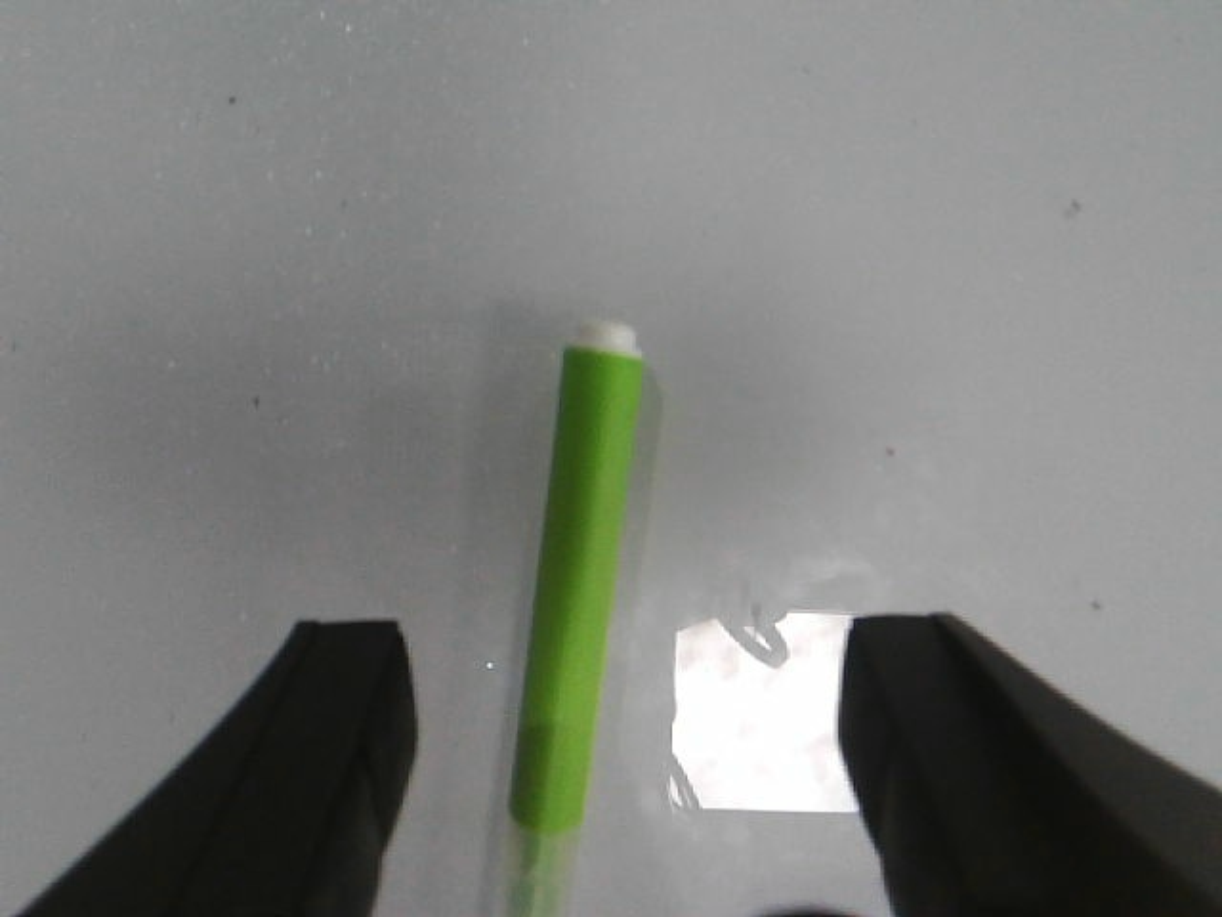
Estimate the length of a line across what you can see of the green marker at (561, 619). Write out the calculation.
Real size ~ 1.5 cm
Opposite edges: (532, 616), (608, 625)
Apparent size = sqrt((608 - 532)**2 + (625 - 616)**2) = 77 px
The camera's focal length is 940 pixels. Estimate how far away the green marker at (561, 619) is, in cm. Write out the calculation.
Depth = focal length * real size / apparent size = 940 * 1.5 / 77 = 18.3 cm
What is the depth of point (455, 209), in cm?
19.6
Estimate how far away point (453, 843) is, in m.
0.203
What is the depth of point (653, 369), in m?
0.198
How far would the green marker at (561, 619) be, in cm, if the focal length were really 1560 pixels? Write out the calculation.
Depth = focal length * real size / apparent size = 1560 * 1.5 / 77 = 30.4 cm
